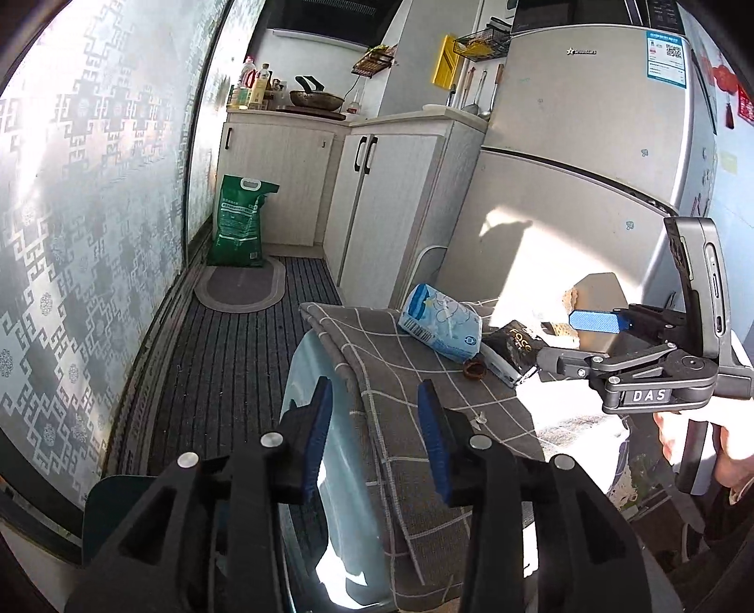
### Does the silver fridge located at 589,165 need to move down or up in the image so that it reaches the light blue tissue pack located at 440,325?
Down

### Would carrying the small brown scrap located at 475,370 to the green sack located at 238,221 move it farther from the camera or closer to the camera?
Farther

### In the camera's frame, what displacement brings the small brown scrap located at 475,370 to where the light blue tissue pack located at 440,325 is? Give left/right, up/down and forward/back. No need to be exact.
Left by 31 mm, up by 40 mm and forward by 8 mm

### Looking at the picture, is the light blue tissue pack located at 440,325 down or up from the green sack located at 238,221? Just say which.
Down

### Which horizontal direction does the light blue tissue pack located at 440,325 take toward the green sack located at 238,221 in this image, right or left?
Left

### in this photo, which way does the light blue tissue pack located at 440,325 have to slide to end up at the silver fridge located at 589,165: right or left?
Right

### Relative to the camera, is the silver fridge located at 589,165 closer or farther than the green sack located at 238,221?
Closer

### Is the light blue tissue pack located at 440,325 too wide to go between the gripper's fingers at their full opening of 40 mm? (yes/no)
Yes

